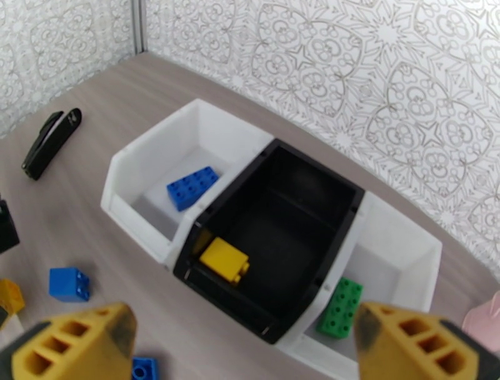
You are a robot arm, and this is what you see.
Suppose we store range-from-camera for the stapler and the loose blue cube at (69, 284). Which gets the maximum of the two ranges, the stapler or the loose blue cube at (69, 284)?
the stapler
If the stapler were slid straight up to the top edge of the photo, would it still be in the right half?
no
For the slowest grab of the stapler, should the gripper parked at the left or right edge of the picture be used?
right
